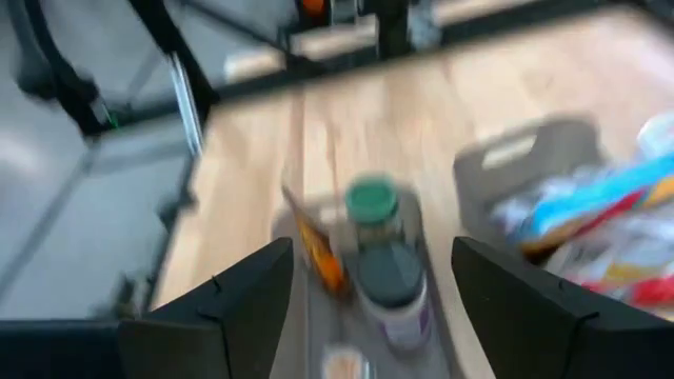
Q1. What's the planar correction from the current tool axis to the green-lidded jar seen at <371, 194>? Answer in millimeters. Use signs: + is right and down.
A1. 16, 44

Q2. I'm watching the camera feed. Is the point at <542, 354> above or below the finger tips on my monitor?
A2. below

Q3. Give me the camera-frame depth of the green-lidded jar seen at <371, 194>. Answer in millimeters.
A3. 277

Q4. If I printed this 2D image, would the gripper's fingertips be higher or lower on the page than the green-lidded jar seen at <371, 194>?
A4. lower

